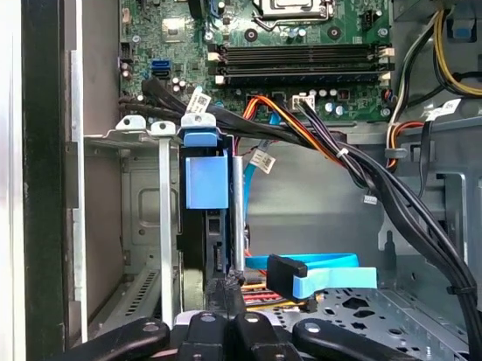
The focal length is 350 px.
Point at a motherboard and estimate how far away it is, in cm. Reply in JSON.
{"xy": [232, 23], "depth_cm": 31.4}
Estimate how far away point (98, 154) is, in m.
0.259
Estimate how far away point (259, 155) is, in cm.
27.6
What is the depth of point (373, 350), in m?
0.097
